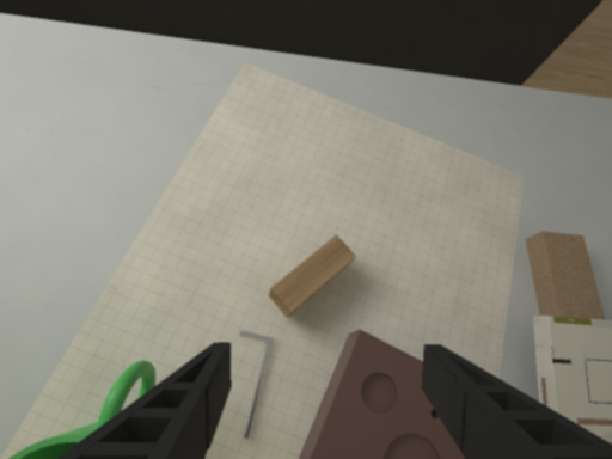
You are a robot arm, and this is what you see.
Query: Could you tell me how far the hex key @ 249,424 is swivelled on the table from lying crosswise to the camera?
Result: Approx. 78°
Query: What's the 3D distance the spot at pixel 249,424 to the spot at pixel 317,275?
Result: Approx. 128 mm
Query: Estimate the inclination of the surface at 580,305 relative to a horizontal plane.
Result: Approx. 0°
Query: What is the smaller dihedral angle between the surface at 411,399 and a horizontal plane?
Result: Approx. 0°
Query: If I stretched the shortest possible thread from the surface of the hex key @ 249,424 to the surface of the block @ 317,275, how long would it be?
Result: Approx. 20 mm
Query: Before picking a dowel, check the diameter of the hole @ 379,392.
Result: Approx. 29 mm
